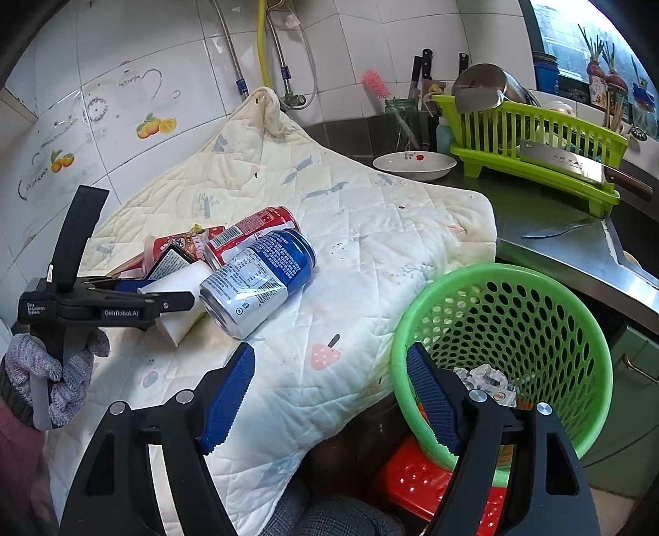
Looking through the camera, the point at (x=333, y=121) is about 26 inches away.
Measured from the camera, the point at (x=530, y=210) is 12 inches away.
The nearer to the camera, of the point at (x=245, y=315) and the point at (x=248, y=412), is the point at (x=248, y=412).
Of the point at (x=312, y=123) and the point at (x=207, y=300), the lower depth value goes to the point at (x=207, y=300).
